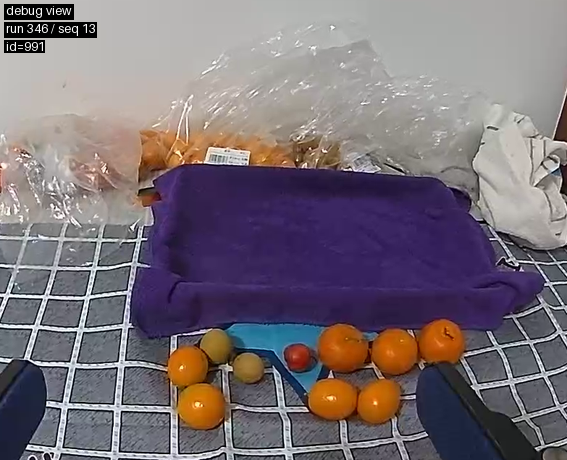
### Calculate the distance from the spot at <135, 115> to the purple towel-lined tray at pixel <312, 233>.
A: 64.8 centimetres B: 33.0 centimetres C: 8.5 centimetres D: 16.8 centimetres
B

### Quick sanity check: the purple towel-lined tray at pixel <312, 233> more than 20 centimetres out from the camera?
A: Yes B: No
A

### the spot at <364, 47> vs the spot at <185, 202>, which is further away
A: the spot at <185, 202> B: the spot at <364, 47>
B

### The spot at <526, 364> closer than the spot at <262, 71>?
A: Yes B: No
A

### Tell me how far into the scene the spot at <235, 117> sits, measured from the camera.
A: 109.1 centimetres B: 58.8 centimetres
B

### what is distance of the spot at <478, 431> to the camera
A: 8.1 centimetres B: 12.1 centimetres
A

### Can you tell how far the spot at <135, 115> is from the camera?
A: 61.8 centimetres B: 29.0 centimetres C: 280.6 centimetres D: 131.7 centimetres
A

